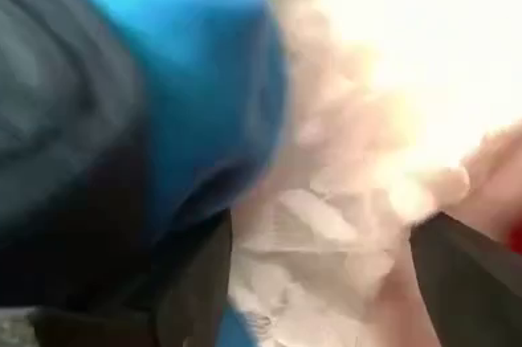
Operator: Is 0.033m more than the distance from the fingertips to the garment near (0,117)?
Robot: no
